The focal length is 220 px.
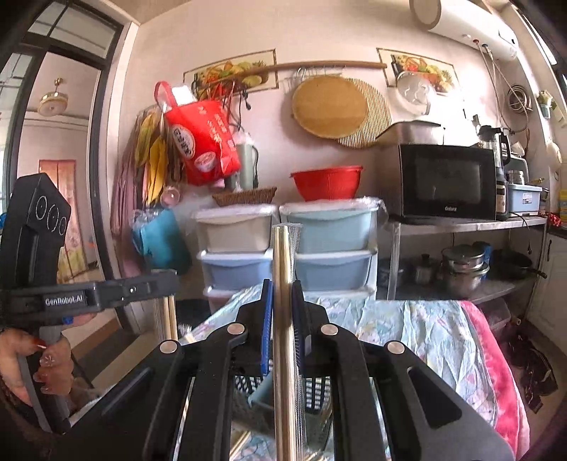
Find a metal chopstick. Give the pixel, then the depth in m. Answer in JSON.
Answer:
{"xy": [172, 319], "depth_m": 0.147}

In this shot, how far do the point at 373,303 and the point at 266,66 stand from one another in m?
1.215

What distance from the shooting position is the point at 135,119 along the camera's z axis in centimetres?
108.7

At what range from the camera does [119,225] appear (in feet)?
3.542

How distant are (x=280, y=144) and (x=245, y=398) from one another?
103.3 centimetres

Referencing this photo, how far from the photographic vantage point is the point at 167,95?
686mm

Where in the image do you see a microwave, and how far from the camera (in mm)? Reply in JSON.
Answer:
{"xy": [443, 180], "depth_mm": 573}

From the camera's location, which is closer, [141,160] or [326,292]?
[326,292]

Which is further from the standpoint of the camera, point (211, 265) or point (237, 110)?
point (237, 110)

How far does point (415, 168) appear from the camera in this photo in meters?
0.615

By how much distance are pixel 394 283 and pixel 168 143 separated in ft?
4.309

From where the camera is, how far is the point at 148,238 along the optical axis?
2.981 ft

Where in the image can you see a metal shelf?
(471, 226)

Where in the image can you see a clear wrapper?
[284, 284]

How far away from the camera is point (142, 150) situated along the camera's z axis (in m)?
1.012

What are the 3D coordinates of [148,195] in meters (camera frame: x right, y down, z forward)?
(-0.726, -0.205, 1.016)

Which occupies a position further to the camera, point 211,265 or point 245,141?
point 245,141

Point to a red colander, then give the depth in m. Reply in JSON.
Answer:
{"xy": [327, 182], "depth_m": 0.724}

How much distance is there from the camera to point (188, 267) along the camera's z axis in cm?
117.7

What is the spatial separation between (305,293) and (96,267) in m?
4.110

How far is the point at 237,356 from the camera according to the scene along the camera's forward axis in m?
0.068

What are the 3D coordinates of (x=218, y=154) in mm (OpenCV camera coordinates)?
(-273, -341, 872)

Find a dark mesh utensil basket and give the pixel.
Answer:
[315,390]
